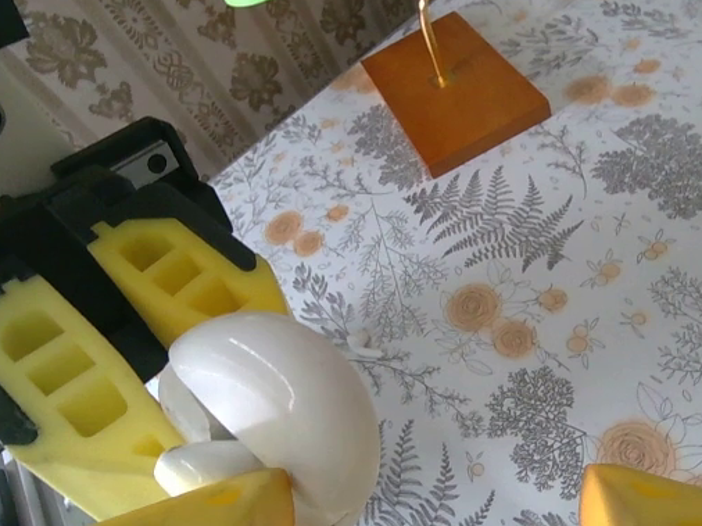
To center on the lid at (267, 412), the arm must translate left.
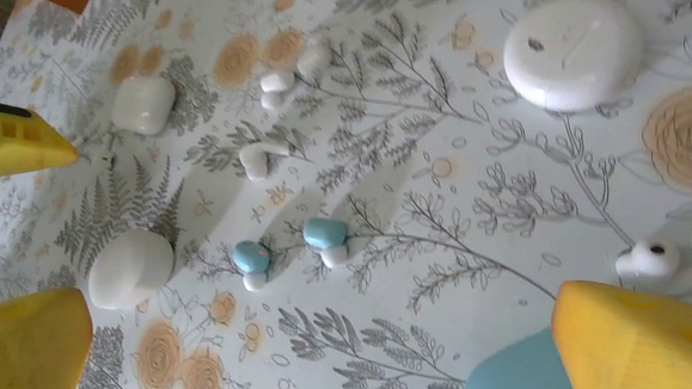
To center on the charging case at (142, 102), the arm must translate left.
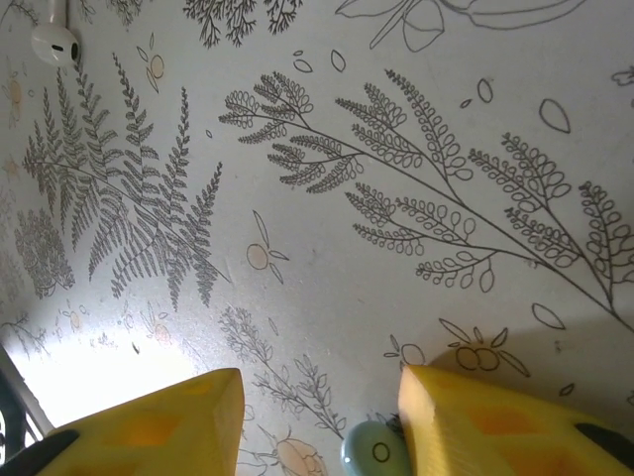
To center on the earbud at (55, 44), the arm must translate left.
